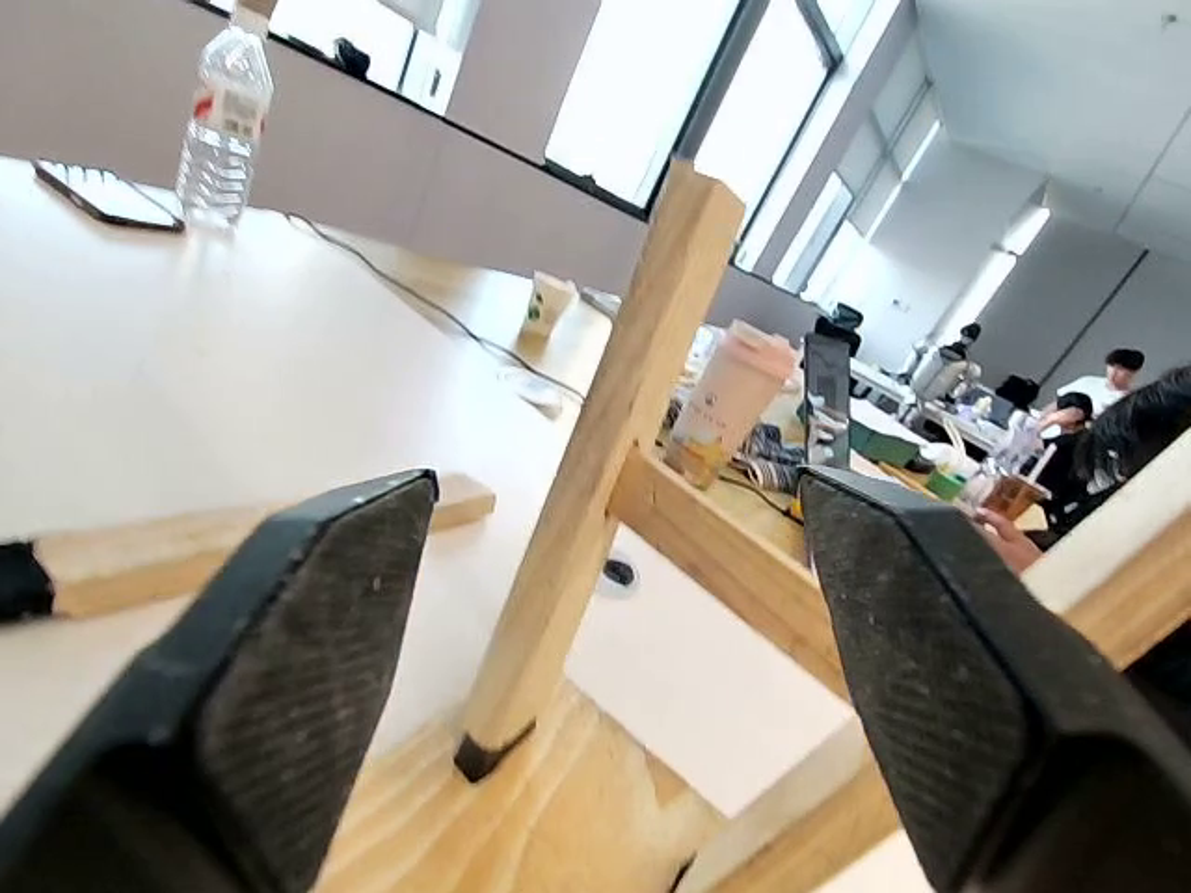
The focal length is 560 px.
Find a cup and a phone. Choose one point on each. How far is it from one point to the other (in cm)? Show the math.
Cup: pixel (734, 402), depth ≈ 58.4 cm
Phone: pixel (110, 190), depth ≈ 59.1 cm
Offset in the image plane ≈ 69.4 cm
Depth offset = 59.1 - 58.4 = 0.7 cm
Straight-line distance = sqrt(offset in the image plane^2 + depth offset^2) = sqrt(69.4^2 + 0.7^2) = 69.4 cm
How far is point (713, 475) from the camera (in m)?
0.625
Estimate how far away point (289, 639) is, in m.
0.061
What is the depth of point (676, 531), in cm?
18.9
